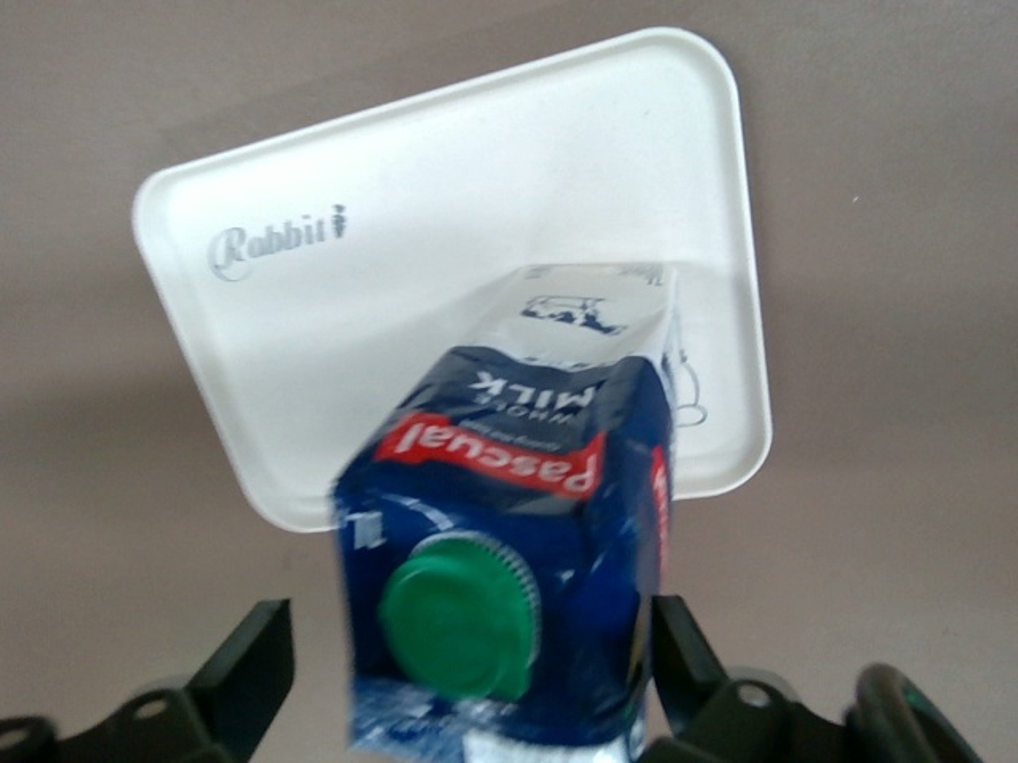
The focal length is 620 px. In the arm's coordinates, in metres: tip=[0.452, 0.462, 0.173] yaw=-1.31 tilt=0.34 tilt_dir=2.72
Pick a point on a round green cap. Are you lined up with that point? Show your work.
Round green cap: pixel (457, 611)
Where the gripper would land: (472, 607)
Error right in the image ≈ 0.004 m
Error up in the image ≈ 0.022 m
Image right, in the arm's axes = (cos(yaw), sin(yaw)) = (cos(-1.31), sin(-1.31)) = (0.258, -0.966)
Image up, in the arm's axes = (-sin(yaw), cos(yaw)) = (0.966, 0.258)
Move = error right × image right + error up × image up = 0.004 × (0.258, -0.966) + 0.022 × (0.966, 0.258) = (0.022, 0.002) m
Goal = tip + move = (0.452, 0.462) + (0.022, 0.002) = (0.474, 0.464) m
Distance to move = √(0.022² + 0.002²) = 0.022 m
Lined up (within 0.02 m)? 0.022 ≥ 0.02, so no
